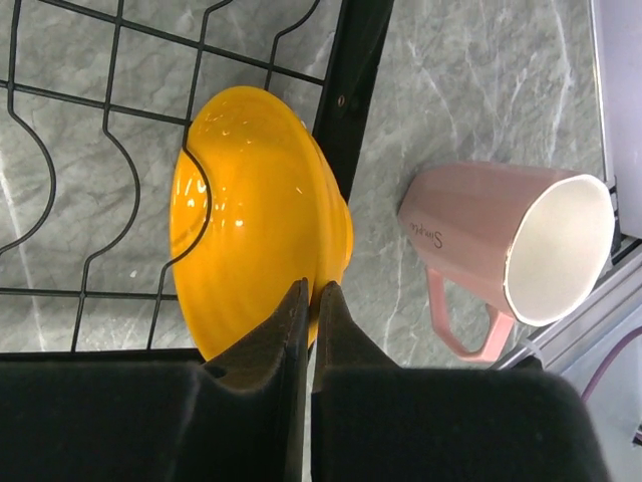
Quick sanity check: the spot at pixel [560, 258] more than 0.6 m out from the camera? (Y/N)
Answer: N.
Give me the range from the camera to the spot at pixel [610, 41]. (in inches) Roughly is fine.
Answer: 15
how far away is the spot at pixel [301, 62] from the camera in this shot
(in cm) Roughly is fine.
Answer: 25
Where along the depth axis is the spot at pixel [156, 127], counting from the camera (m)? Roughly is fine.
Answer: 0.23
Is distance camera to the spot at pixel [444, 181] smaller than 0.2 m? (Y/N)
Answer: N.
